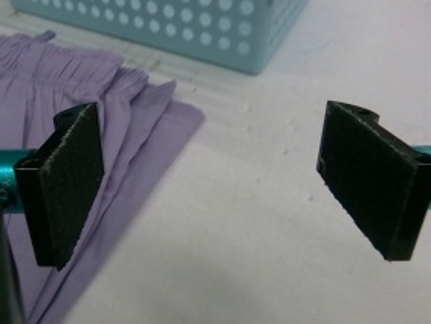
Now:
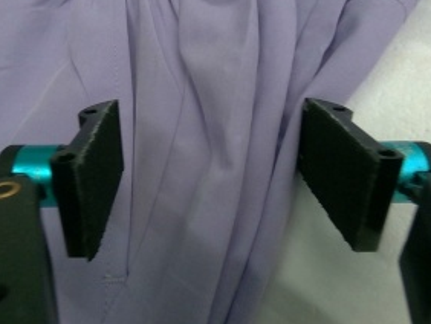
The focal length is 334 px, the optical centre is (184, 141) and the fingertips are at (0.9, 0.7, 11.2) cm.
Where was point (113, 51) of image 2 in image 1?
[12, 136]
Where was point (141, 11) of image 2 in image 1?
[35, 112]
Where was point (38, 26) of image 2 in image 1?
out of view
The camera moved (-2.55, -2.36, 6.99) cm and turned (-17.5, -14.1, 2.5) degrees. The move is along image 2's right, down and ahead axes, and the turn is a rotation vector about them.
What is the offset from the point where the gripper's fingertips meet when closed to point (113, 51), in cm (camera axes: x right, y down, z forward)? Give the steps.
In image 1: (12, 136)
Lens distortion: small, but the shift is too small to rely on once the turn is undone
Estimated depth ≈ 11.7 cm
Right of the camera = (x − centre x) × depth ÷ focal length = (113 − 184) × 11.7 ÷ 334 = -2.5 cm
Down from the camera = (y − centre y) × depth ÷ focal length = (51 − 141) × 11.7 ÷ 334 = -3.2 cm
Offset = (right, down, depth) − fingertips = (-2.5, -3.2, 11.7) − (0.9, 0.7, 11.2) = (-3.4, -3.9, 0.5) cm
Between the fingers? no
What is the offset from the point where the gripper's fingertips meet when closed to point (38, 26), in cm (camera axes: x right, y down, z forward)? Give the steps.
In image 1: out of view, so can't triangulate
Estimated depth ≈ 14.0 cm
Right of the camera = (x − centre x) × depth ÷ focal length = (38 − 184) × 14.0 ÷ 334 = -6.1 cm
Down from the camera = (y − centre y) × depth ÷ focal length = (26 − 141) × 14.0 ÷ 334 = -4.8 cm
Offset = (right, down, depth) − fingertips = (-6.1, -4.8, 14.0) − (0.9, 0.7, 11.2) = (-7.0, -5.5, 2.8) cm
Between the fingers? no
